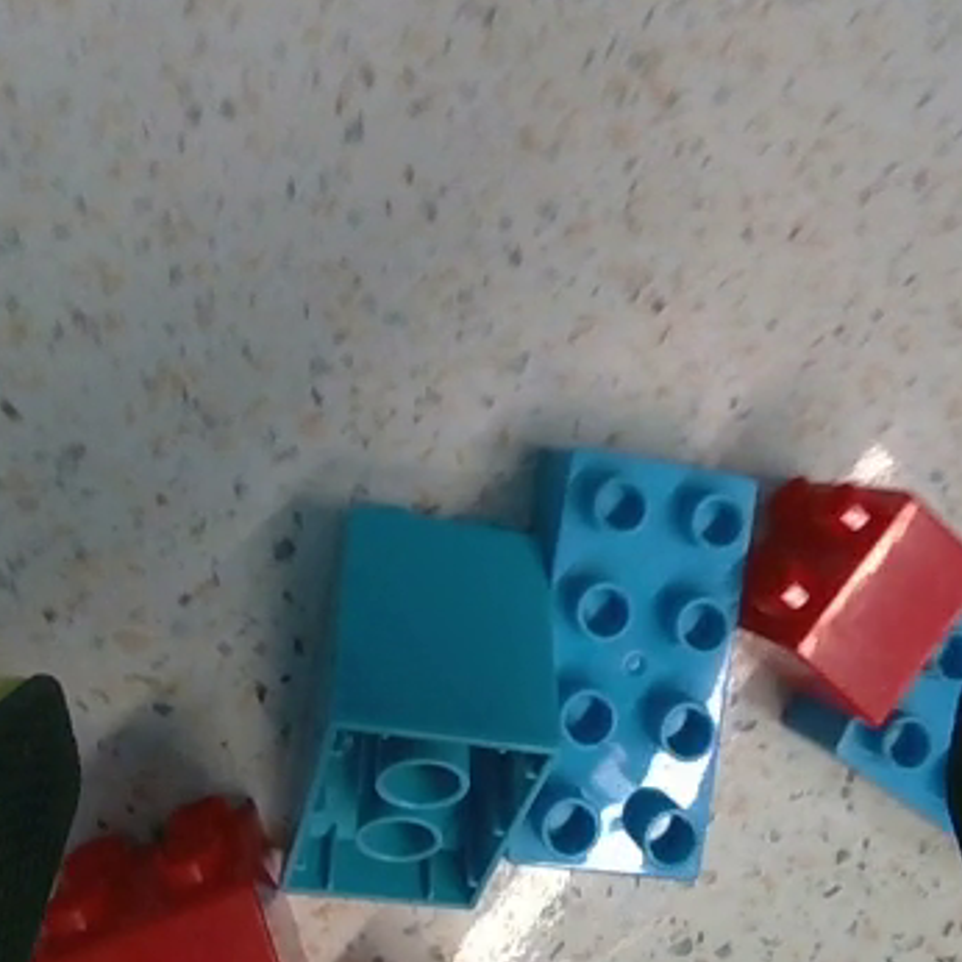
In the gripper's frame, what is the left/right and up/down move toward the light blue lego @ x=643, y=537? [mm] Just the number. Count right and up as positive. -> 20, -32
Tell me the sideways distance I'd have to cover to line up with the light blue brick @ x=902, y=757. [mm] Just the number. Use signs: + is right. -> 63
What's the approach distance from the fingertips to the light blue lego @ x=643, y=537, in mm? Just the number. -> 70
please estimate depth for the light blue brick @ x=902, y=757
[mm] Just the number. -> 175
